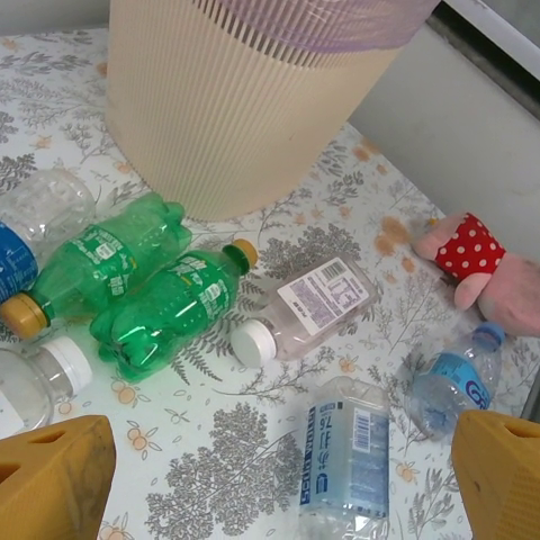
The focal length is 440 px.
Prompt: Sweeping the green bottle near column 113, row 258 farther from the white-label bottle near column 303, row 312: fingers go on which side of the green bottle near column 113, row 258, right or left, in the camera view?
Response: right

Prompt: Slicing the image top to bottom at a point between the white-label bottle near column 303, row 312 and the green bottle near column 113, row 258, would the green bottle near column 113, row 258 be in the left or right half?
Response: left

